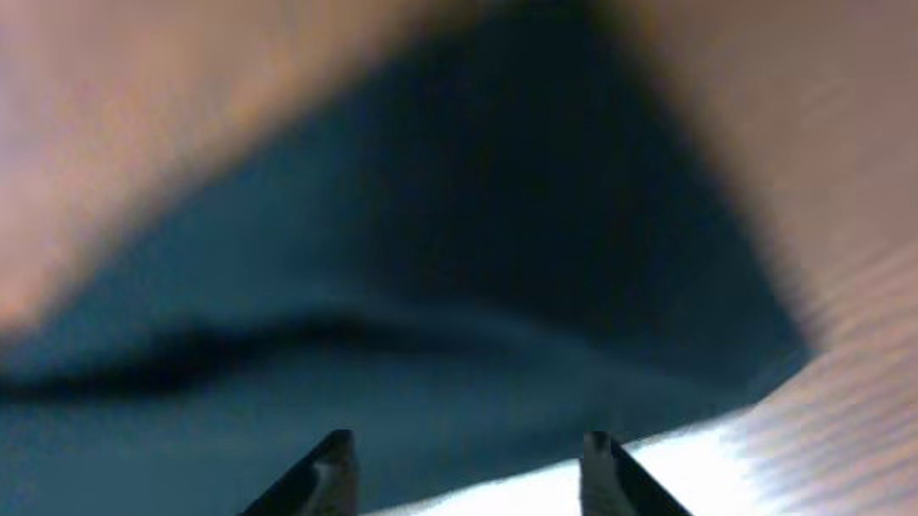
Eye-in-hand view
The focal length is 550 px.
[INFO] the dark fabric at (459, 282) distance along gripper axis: 5.3 cm
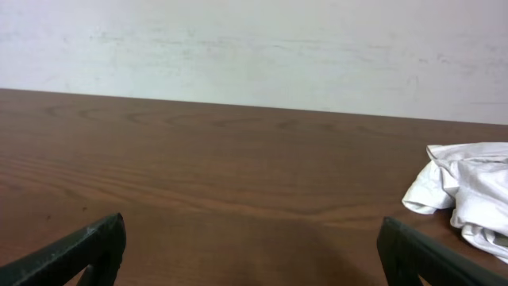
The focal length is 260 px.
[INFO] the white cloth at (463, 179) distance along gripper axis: 20.4 cm
